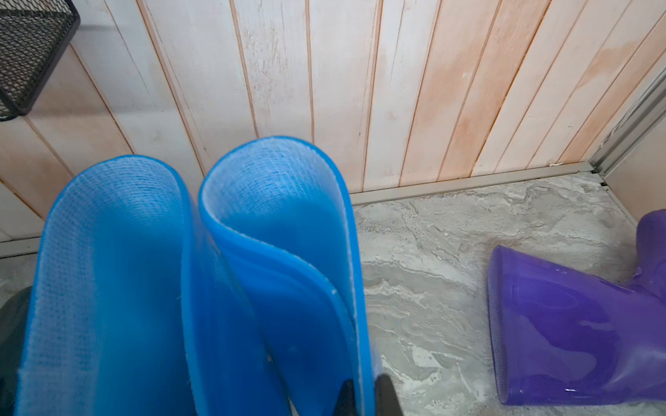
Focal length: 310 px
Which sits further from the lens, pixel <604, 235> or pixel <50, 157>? Pixel <604, 235> lies farther out.
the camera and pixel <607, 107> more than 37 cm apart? Yep
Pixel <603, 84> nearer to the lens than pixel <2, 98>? Nope
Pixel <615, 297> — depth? Roughly 32.6 cm.
